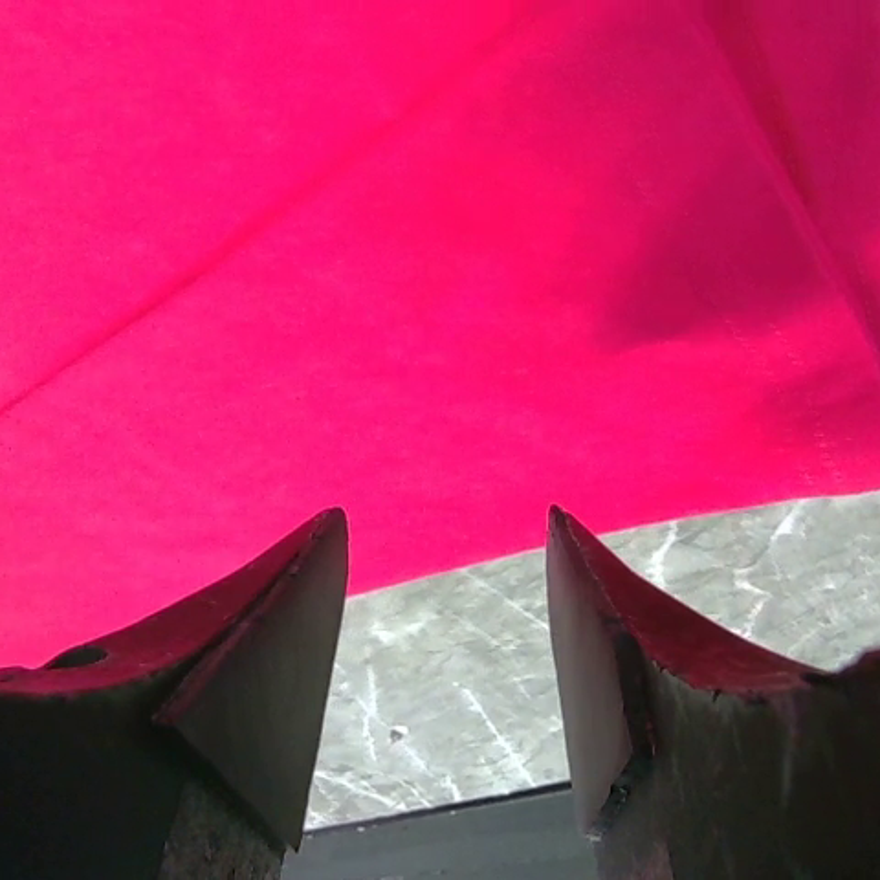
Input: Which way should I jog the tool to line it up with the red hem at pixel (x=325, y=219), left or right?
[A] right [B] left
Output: [B]
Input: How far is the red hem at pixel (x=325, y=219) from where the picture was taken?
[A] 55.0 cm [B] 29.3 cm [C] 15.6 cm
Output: [C]
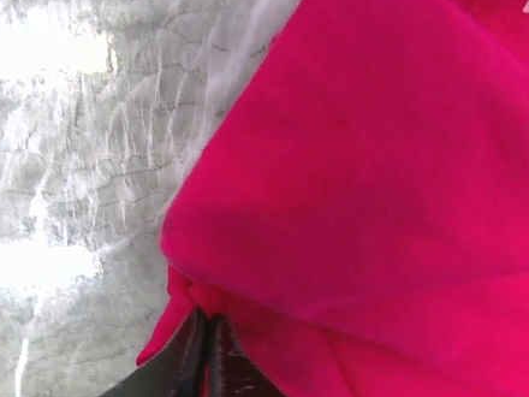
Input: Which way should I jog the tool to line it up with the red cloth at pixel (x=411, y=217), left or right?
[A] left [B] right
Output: [B]
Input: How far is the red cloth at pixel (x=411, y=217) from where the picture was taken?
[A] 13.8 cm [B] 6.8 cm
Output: [A]
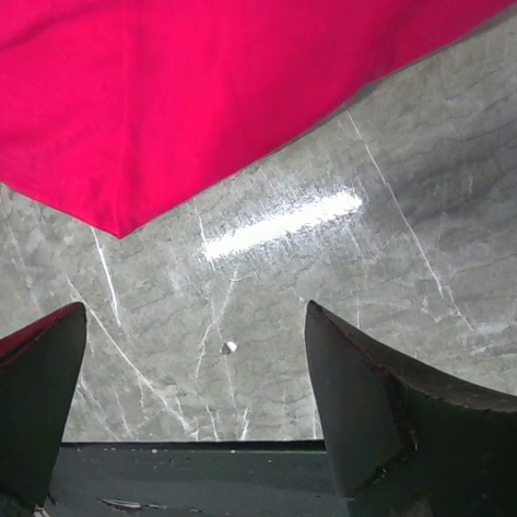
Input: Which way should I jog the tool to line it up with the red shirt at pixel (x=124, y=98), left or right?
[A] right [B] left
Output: [B]
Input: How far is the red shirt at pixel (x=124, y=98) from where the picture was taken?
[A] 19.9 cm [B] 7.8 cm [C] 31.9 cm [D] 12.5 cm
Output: [A]
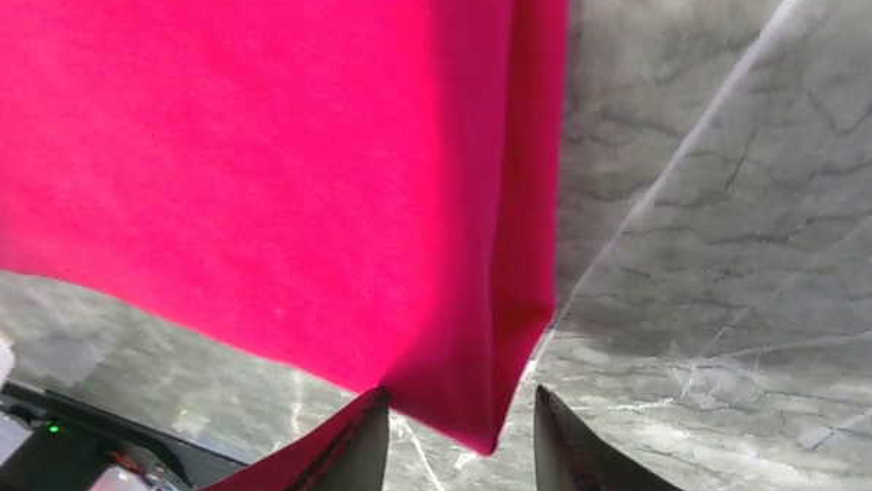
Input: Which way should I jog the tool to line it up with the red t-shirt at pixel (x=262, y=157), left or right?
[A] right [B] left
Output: [B]
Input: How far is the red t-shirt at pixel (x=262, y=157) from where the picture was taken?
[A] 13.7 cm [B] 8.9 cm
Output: [A]
